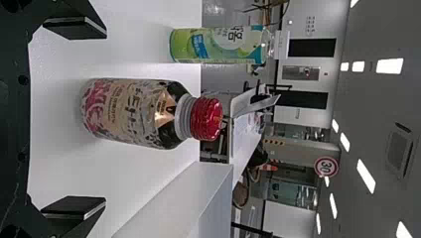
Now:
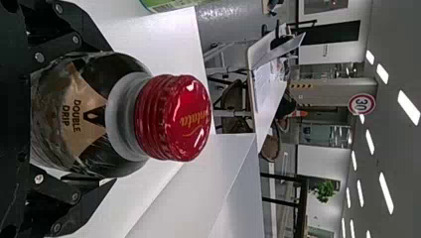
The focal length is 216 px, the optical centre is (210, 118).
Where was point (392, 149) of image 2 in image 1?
[352, 215]
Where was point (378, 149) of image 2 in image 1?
[340, 214]
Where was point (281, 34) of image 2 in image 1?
[260, 92]
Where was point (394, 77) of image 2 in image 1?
[354, 147]
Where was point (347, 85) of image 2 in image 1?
[314, 148]
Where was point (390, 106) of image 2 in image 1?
[351, 172]
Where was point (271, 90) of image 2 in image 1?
[247, 139]
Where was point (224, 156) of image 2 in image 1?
[207, 177]
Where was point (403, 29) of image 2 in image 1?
[361, 106]
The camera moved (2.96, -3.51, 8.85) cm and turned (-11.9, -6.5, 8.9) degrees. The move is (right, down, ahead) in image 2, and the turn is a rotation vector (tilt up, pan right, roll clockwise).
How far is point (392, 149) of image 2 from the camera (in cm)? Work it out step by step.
Same point in image 1: (352, 215)
Lens distortion: small
Corrected for the turn = (352, 215) rotated by (11.9, 6.5, -8.9) degrees = (390, 146)
Shift in y = 146 - 149 = -3 px, too small to triangulate
Depth by eye: about 533.2 cm
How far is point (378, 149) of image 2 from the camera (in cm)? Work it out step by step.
Same point in image 1: (340, 214)
Lens distortion: small
Corrected for the turn = (340, 214) rotated by (11.9, 6.5, -8.9) degrees = (377, 147)
Shift in y = 147 - 149 = -2 px, too small to triangulate
Depth by eye: about 637.7 cm
